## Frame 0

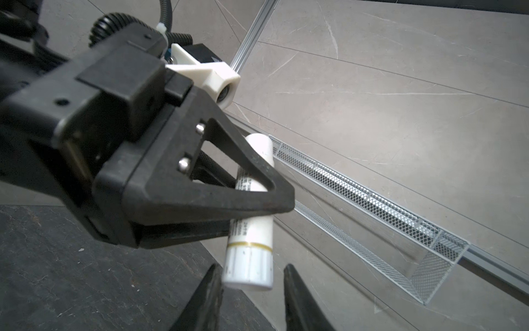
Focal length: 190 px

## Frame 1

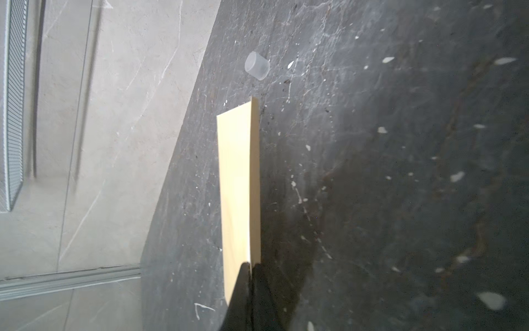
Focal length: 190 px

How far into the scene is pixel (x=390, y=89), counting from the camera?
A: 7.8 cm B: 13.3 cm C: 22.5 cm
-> B
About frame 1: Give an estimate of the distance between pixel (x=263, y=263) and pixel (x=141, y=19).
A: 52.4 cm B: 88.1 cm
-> A
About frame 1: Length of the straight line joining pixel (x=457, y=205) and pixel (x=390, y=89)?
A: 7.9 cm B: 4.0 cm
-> A
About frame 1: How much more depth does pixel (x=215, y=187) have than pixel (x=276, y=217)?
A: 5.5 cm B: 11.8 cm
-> B
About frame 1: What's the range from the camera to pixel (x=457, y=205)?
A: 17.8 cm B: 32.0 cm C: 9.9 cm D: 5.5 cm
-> C
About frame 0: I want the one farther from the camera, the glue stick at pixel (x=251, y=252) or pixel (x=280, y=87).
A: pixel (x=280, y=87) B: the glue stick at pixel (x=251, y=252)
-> A
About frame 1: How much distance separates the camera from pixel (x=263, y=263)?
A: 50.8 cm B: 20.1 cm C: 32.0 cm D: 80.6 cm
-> B
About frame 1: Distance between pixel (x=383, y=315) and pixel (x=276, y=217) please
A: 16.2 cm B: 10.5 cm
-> B
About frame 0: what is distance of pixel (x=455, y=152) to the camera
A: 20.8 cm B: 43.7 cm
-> B
